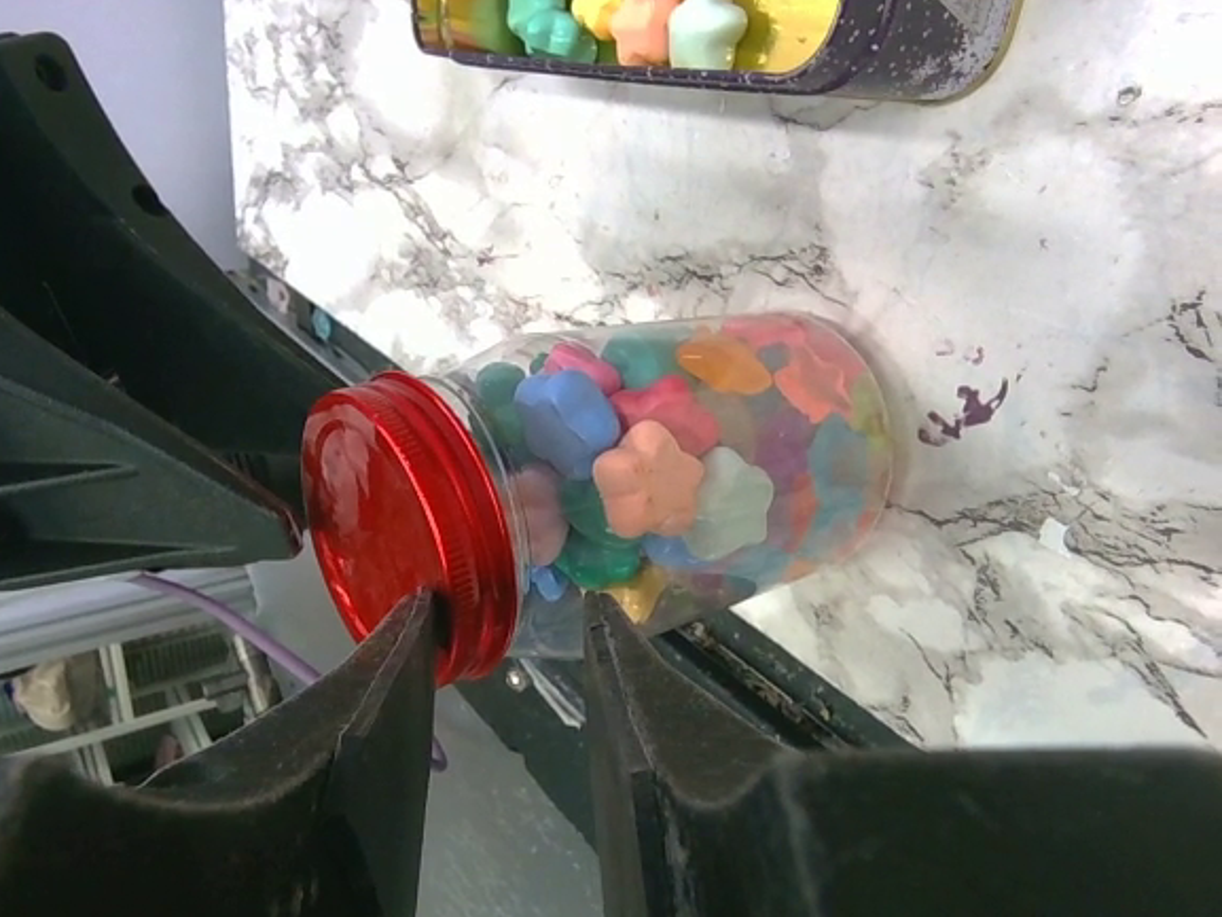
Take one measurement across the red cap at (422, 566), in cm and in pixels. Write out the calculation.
Actual span ≈ 5.7 cm
Opposite edges: (360, 387), (462, 679)
Span in pixels = √((462 − 360)² + (679 − 387)²) = 309 px
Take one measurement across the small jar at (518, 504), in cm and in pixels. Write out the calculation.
Actual span ≈ 13.9 cm
Opposite edges: (320, 559), (882, 405)
Span in pixels = √((882 − 320)² + (559 − 405)²) = 583 px
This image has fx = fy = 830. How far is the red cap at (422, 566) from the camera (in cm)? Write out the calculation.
Depth = focal length × actual span / span in pixels = 830 × 5.7 / 309 = 15.3 cm
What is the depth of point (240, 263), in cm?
69.7
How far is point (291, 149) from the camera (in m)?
0.513
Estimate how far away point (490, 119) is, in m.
0.332
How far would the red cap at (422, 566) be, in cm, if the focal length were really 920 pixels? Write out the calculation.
Depth = focal length × actual span / span in pixels = 920 × 5.7 / 309 = 17.0 cm
